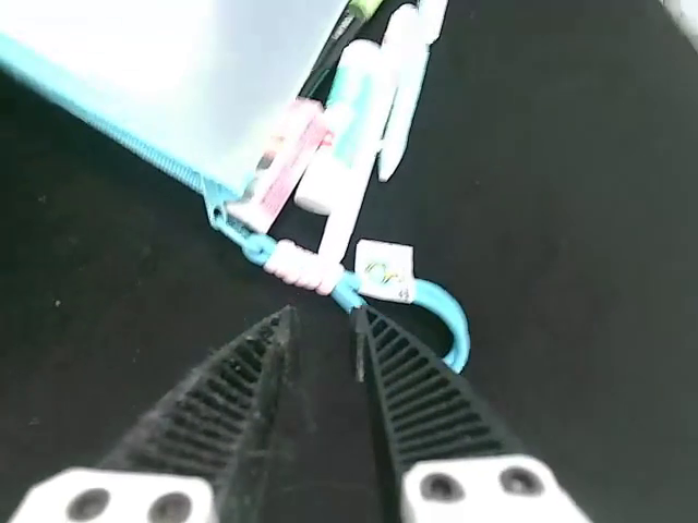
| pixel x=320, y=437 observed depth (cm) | 22.3 |
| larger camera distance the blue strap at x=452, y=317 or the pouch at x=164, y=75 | blue strap |
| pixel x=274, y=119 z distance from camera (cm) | 22.0 |
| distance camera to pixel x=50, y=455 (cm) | 17.8 |
